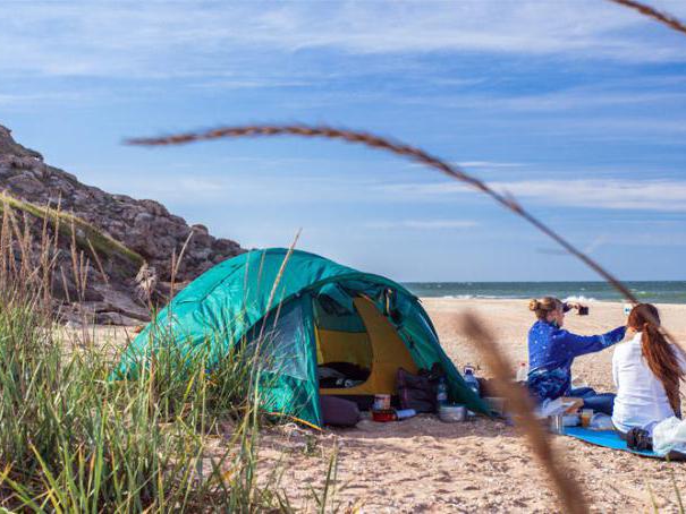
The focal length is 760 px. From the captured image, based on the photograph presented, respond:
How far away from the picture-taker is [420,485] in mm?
4774

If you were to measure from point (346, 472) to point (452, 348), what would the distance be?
29.4 feet

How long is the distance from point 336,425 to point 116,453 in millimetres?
3780

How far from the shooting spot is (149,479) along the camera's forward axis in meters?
2.97

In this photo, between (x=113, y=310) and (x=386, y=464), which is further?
(x=113, y=310)

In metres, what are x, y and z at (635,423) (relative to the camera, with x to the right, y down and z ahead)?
(2.37, 1.35, 6.09)

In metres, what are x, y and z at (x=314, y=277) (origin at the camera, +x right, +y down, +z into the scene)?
(-0.26, 0.20, 7.14)

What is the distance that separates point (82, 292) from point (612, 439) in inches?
184

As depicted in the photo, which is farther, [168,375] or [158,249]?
[158,249]

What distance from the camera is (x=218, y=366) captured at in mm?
5896

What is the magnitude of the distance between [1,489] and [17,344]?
0.82 metres

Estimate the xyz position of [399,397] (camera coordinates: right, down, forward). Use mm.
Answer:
(580, 1444, 7768)

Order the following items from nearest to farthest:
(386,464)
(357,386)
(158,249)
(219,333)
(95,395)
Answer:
1. (95,395)
2. (386,464)
3. (219,333)
4. (357,386)
5. (158,249)

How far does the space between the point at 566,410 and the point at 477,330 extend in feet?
22.1

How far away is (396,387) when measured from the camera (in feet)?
26.7

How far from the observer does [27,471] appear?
3.24 metres

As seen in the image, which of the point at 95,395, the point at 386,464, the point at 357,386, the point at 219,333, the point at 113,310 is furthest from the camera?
the point at 113,310

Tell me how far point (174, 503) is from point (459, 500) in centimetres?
206

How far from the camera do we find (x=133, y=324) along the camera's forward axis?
1529 centimetres

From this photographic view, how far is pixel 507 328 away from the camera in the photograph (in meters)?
18.2

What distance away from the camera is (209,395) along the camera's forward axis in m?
5.48

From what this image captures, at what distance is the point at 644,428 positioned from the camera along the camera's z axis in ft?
19.8

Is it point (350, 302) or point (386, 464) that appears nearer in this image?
point (386, 464)
